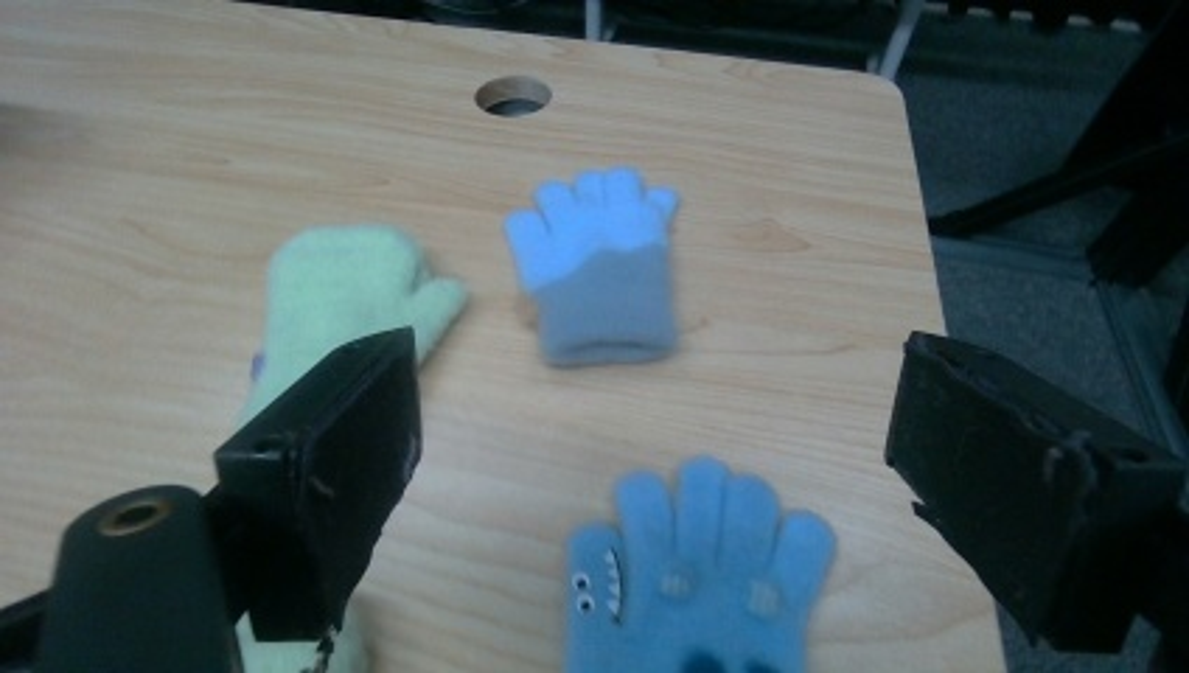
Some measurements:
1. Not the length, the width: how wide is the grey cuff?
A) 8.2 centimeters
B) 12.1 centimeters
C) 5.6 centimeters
C)
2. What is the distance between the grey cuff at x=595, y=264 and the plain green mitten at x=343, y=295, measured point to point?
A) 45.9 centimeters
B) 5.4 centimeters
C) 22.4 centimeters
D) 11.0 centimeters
D)
